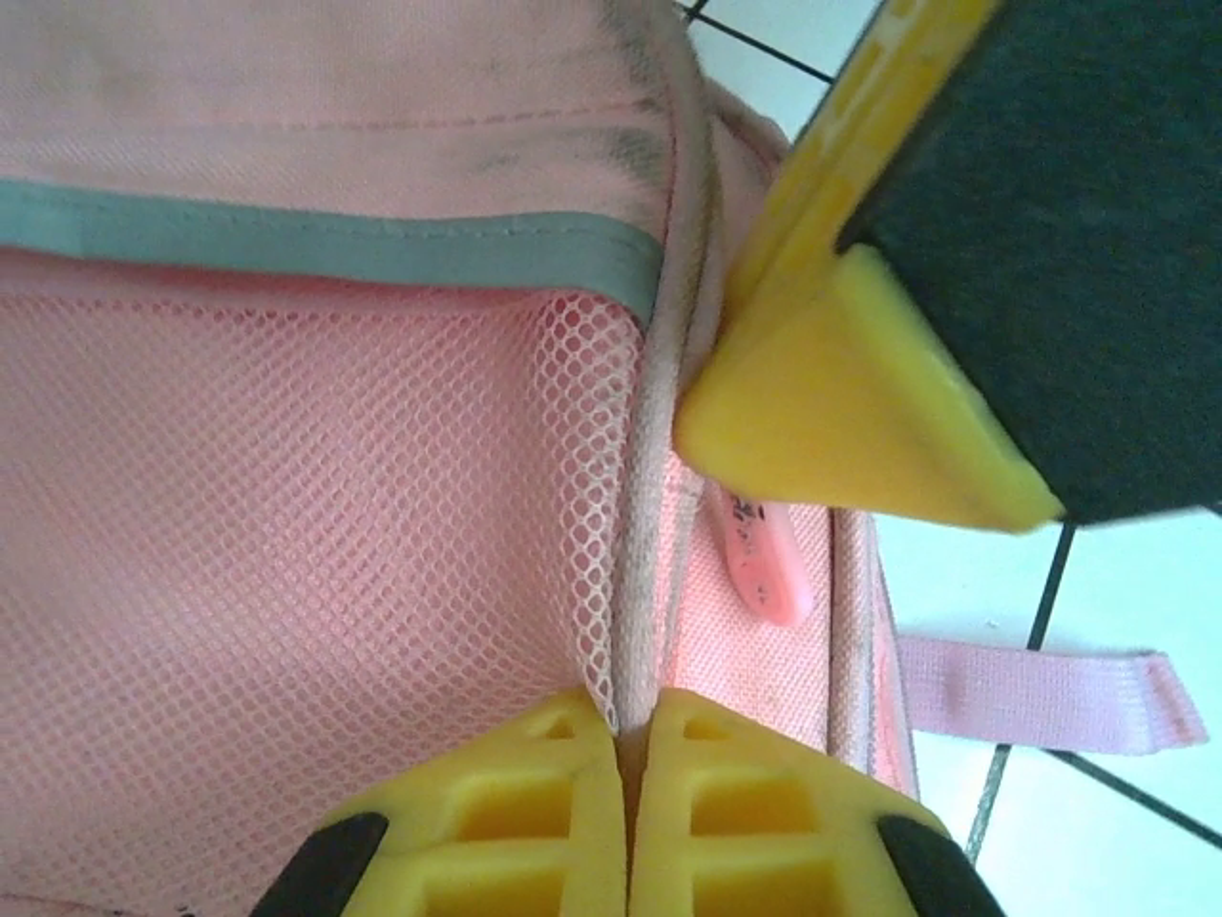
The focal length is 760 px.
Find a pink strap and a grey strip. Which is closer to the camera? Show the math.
Pink strap: pixel (1121, 705), depth ≈ 21.5 cm
Grey strip: pixel (592, 253), depth ≈ 8.9 cm
Depths: 8.9 < 21.5
Closer to the camera: grey strip
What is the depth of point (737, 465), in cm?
8.8
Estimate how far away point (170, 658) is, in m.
0.099
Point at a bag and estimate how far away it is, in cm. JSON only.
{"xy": [363, 272], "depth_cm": 9.6}
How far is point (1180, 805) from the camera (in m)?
0.207
